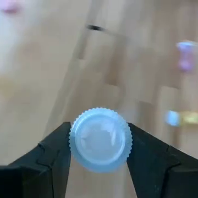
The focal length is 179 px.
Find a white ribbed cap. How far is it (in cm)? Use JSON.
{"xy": [100, 139], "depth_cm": 8.4}
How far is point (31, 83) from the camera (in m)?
0.21
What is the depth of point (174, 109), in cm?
36.0
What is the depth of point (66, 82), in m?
0.21
